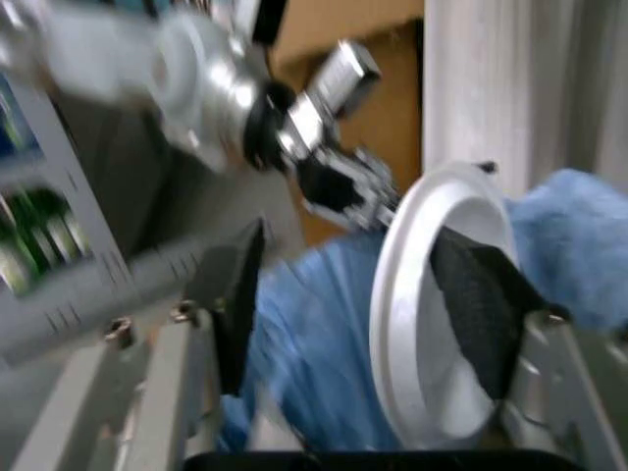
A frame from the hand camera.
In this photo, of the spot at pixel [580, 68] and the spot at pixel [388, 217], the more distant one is the spot at pixel [580, 68].
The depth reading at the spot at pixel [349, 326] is 10 inches.
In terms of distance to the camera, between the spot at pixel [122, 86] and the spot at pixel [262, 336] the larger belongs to the spot at pixel [122, 86].
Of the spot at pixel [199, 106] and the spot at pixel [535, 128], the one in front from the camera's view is the spot at pixel [199, 106].
